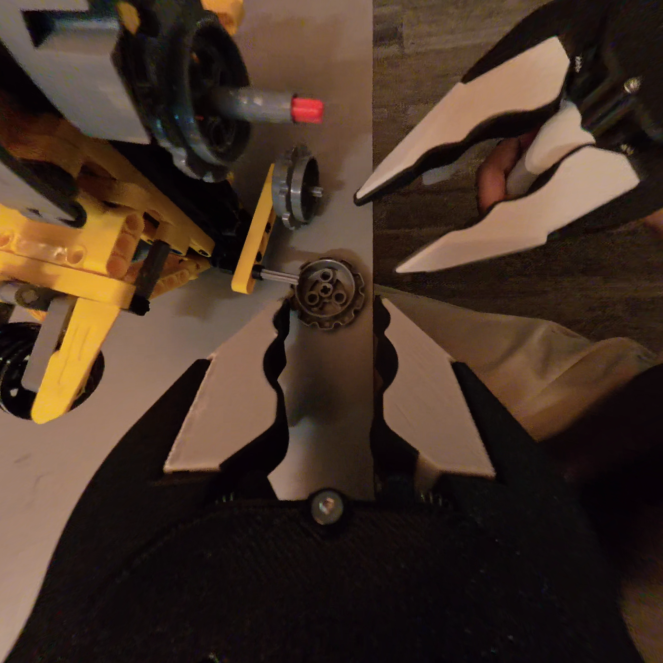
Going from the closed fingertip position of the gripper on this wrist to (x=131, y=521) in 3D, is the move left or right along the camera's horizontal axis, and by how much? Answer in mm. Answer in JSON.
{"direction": "left", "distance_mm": 38}

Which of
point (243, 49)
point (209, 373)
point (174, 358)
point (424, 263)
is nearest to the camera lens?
point (209, 373)

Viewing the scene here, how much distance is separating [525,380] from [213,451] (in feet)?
0.867

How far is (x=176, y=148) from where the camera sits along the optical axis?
72 mm

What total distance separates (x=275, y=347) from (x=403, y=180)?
102 mm

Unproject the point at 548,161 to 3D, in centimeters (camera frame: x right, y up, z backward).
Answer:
(10.5, 8.3, -13.5)

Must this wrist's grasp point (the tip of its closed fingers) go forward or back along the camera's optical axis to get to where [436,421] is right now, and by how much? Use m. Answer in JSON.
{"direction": "back", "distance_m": 0.079}

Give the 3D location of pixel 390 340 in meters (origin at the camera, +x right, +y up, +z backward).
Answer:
(0.022, -0.003, -0.103)

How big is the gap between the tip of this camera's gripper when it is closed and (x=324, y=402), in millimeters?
52

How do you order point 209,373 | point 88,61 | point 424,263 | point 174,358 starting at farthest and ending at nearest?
point 174,358, point 424,263, point 209,373, point 88,61

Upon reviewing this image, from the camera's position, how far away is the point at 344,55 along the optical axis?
0.609 feet

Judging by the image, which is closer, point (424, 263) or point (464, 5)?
point (424, 263)

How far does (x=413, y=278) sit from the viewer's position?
2.944 feet

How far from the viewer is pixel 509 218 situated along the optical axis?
121mm

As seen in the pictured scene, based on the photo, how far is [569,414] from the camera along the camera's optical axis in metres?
0.225

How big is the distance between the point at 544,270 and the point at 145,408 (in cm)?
105.5

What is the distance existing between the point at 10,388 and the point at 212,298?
8.8 cm

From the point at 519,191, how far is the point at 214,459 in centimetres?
19.5

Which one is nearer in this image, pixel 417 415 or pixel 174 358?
pixel 417 415

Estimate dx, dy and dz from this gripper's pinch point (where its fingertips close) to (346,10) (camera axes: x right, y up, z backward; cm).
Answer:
(1.0, 20.9, -4.0)

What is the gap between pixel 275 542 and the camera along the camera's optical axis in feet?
0.155

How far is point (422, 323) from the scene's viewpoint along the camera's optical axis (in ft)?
0.871

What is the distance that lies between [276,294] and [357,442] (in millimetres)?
90

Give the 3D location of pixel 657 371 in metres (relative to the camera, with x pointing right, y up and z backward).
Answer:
(0.246, -0.030, -0.209)

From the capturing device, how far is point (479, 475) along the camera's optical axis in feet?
0.202

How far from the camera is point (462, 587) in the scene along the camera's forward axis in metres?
0.043

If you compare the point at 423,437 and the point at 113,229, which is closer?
the point at 423,437
